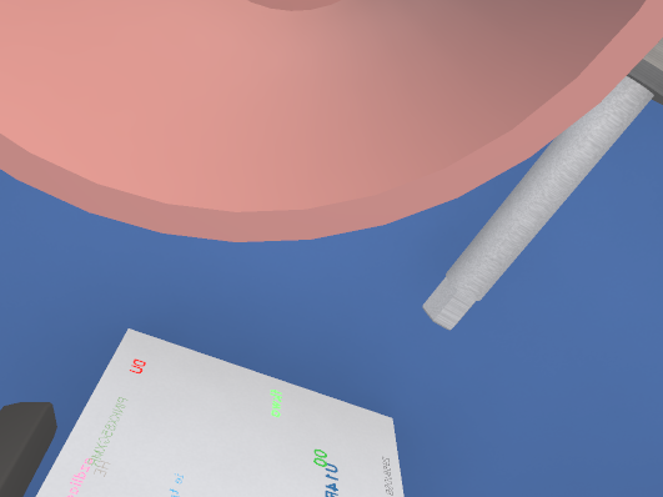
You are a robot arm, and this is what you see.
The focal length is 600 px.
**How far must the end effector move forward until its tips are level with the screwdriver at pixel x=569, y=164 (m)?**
Something like 0.046 m.

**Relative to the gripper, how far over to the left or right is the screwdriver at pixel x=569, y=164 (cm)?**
Close to 4.4 cm to the right.

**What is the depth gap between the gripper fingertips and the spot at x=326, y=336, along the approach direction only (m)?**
0.065 m.

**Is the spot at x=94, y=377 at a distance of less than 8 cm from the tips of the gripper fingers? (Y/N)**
N

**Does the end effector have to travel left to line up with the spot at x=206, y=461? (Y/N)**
Y

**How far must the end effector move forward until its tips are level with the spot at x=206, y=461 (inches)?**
Still 1.2 in.

